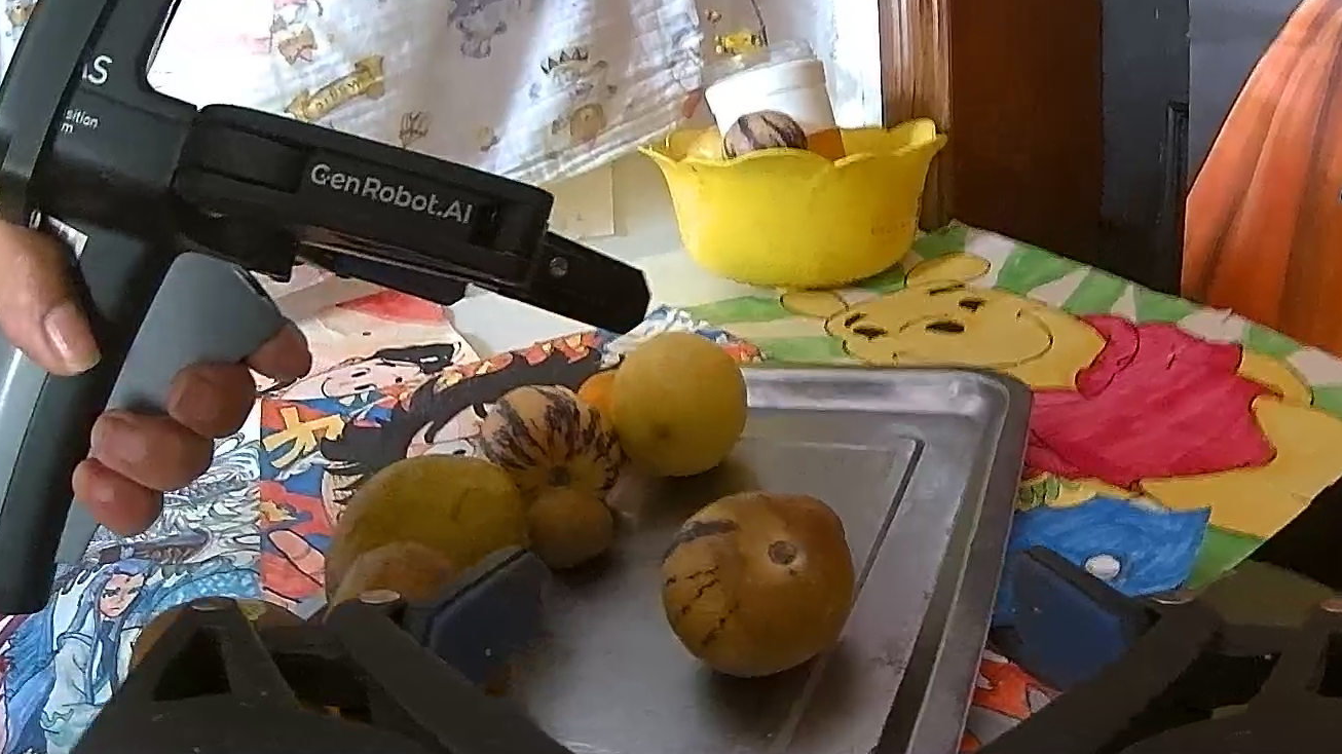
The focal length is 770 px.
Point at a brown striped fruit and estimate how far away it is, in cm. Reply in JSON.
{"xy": [756, 580], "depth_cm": 18.3}
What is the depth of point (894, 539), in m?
0.248
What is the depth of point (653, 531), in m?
0.269
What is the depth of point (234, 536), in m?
0.263
